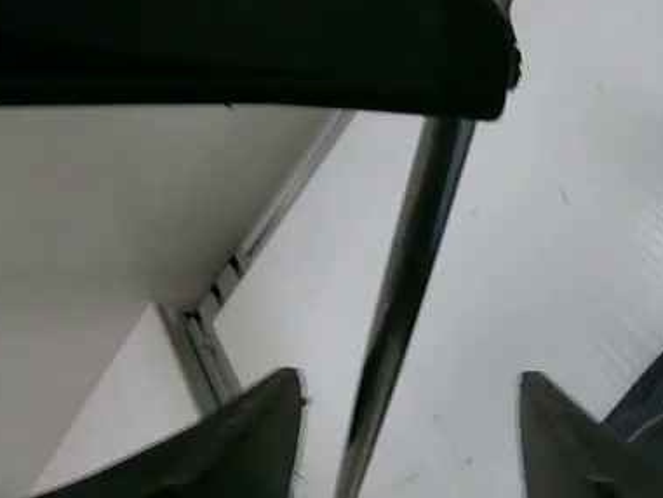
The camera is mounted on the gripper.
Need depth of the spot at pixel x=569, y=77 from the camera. About 13.8 in
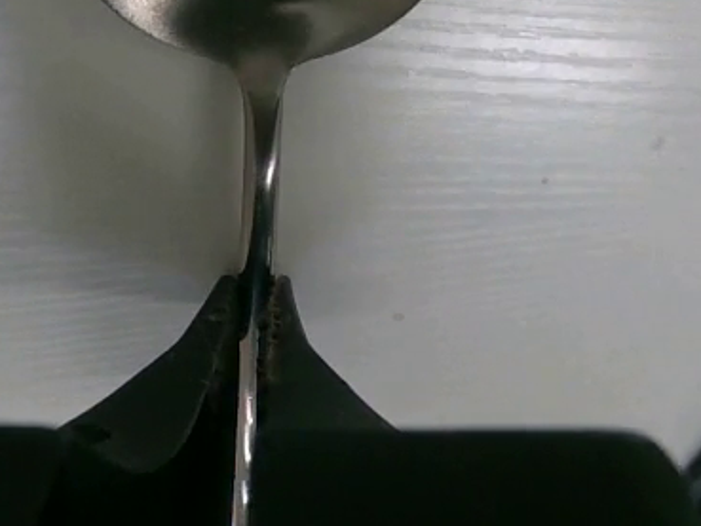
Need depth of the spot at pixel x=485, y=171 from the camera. About 5.7 in
